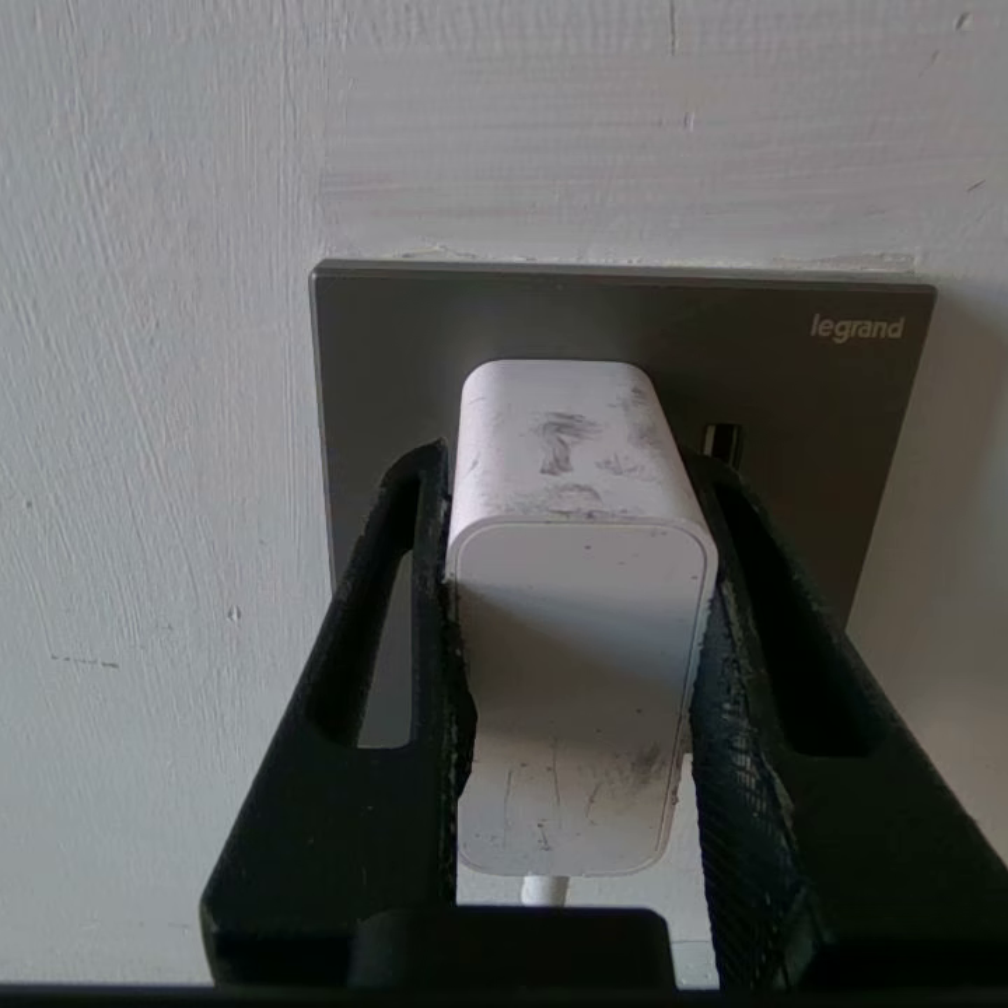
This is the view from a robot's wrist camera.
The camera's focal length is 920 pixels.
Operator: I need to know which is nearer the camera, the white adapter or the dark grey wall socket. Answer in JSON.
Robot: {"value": "white adapter"}
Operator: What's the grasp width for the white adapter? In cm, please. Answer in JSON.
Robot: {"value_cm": 2.7}
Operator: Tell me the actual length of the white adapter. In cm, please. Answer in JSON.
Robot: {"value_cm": 6.9}
